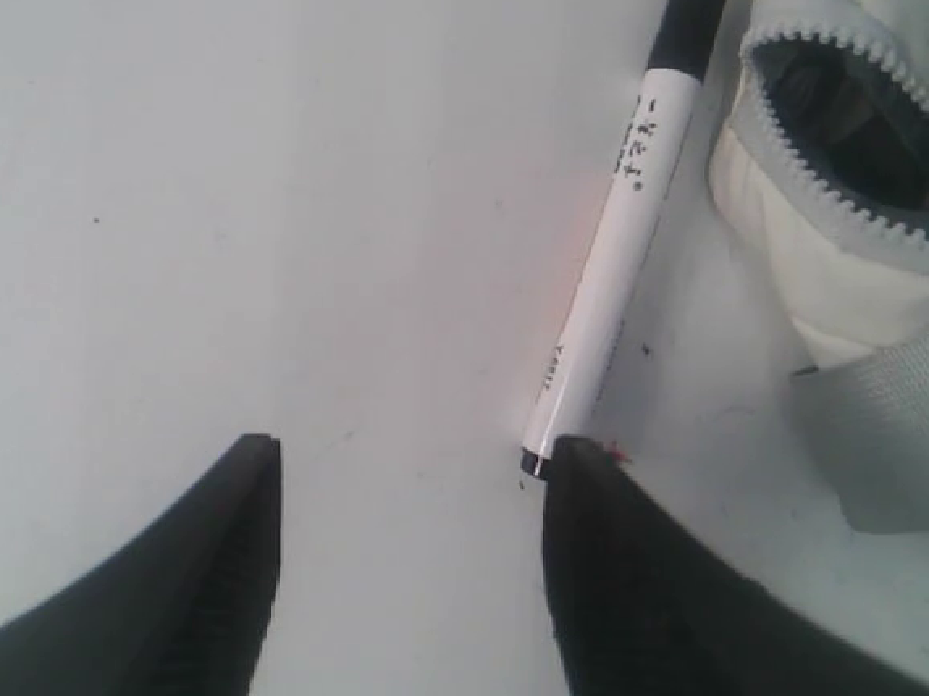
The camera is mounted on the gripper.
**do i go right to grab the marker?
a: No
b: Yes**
b

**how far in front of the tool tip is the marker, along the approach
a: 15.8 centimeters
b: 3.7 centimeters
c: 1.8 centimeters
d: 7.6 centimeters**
d

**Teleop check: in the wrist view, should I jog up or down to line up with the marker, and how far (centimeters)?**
1.3 centimeters up

